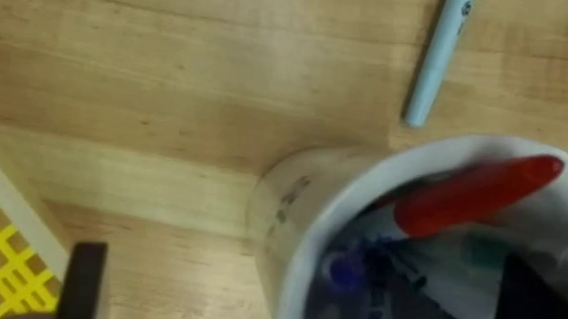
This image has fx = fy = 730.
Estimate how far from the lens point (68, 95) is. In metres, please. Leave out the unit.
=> 0.275
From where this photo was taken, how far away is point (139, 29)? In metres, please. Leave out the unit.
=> 0.278
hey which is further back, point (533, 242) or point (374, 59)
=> point (374, 59)
